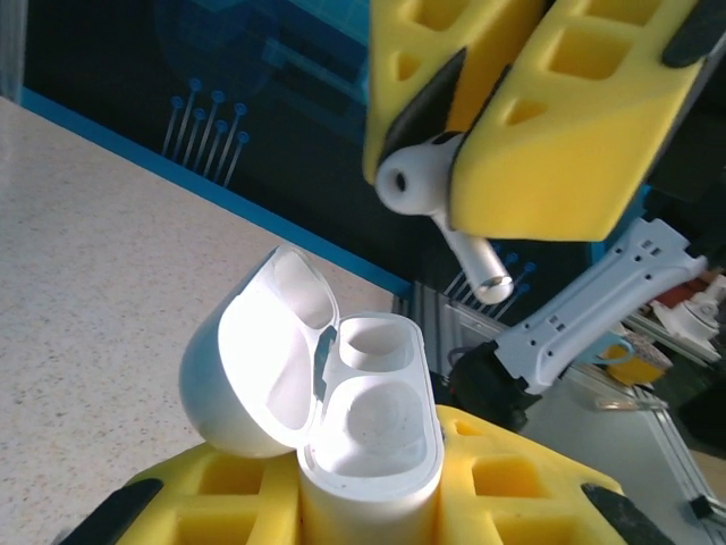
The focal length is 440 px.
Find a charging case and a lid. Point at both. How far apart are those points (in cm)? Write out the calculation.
Charging case: at (374, 455), depth ≈ 6.7 cm
Lid: at (267, 353), depth ≈ 6.8 cm
Offset across the image ≈ 2.3 cm
Depth offset = 6.8 − 6.7 = 0.1 cm
Distance = √(offset across the image² + depth offset²) = √(2.3² + 0.1²) = 2.3 cm
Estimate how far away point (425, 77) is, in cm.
7.6
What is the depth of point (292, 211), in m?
0.750
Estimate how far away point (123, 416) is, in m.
0.383
